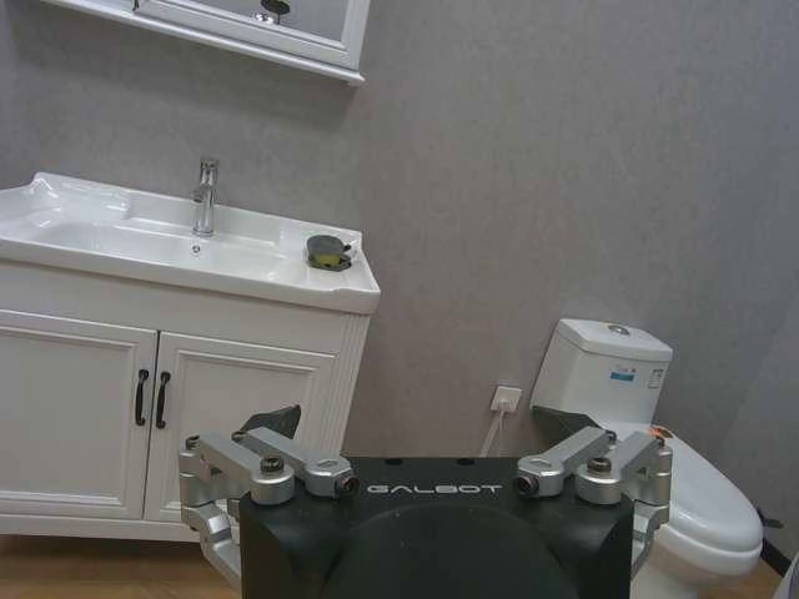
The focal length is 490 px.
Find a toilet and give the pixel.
[648, 411]
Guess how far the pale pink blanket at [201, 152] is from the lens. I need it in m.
Not in this picture
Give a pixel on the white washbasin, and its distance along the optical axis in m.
[112, 237], 1.126 m
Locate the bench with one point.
Not in the image
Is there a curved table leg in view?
No
